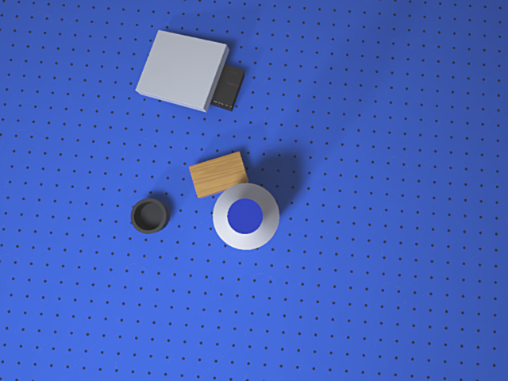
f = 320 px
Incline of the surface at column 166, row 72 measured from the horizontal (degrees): 13
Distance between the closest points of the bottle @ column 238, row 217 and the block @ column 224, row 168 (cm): 0.6
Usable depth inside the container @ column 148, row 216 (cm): 1.8
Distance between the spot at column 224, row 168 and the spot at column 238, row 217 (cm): 12.7
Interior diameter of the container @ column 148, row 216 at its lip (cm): 3.4
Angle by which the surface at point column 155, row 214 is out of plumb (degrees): 90
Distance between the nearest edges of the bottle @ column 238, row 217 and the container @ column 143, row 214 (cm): 6.4
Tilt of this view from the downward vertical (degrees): 4
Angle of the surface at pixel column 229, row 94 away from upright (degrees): 89
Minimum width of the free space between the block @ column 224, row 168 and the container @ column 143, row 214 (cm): 4.1
